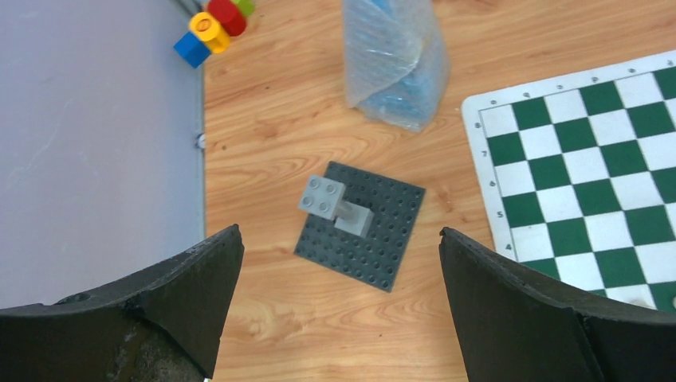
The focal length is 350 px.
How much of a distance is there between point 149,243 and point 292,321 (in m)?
0.202

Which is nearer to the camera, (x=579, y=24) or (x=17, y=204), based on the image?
(x=17, y=204)

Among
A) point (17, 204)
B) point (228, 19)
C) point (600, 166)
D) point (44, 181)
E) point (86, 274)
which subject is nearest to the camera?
point (17, 204)

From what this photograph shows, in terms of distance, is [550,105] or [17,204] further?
[550,105]

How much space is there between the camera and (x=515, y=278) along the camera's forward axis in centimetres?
9.1

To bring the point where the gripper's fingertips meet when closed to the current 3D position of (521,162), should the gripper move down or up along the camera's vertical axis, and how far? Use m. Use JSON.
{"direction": "up", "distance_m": 0.054}

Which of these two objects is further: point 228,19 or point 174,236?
point 228,19

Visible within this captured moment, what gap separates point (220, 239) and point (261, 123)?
40.1 cm

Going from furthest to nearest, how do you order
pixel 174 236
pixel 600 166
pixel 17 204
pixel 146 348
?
pixel 174 236, pixel 600 166, pixel 17 204, pixel 146 348

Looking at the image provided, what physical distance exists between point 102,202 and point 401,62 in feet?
1.160

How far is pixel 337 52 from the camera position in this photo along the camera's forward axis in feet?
1.629

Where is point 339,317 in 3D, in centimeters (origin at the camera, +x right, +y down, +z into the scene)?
(-0.6, 14.4, 40.4)

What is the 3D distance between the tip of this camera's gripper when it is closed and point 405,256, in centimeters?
26.7

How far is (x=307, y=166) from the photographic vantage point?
46.3 cm

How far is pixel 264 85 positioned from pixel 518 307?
498mm

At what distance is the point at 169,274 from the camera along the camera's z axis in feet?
0.297

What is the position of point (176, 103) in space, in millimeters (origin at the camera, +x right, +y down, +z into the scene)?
(-255, -138, 522)

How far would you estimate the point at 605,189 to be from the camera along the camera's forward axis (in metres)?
0.363

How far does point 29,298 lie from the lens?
294 mm

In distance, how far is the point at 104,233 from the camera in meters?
0.370

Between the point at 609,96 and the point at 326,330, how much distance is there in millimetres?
420

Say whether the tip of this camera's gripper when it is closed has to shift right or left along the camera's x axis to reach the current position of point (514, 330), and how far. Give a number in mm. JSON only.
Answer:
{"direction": "right", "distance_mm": 44}

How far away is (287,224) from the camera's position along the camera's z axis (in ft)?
1.476

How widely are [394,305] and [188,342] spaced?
1.057ft

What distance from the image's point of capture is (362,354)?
386 mm

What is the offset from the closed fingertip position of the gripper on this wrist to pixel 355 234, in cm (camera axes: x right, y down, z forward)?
(1.5, 3.0, 26.2)

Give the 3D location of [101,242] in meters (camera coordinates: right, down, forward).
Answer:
(-0.260, 0.051, 0.365)
